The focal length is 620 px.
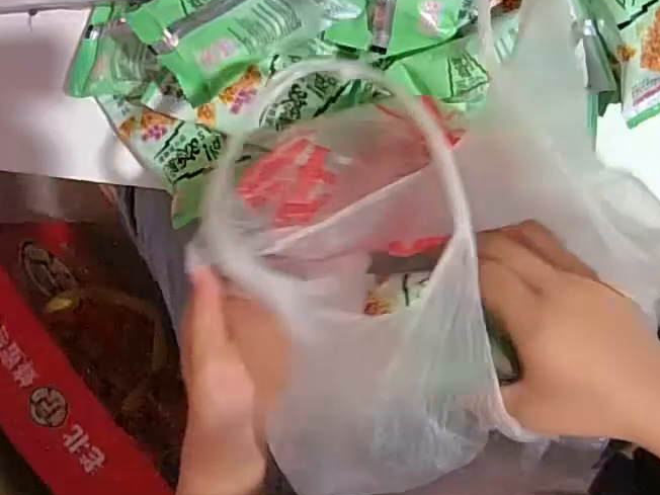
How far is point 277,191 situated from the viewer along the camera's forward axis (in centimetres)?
30.2

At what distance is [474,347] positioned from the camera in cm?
27.3

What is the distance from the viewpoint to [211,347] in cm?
30.8

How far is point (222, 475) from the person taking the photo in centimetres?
34.4

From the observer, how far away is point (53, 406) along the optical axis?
0.638 meters

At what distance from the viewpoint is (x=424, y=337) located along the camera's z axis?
26.3cm

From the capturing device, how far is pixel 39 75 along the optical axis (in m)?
0.439

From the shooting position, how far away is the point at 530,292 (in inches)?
10.90

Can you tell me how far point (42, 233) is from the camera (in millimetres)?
854
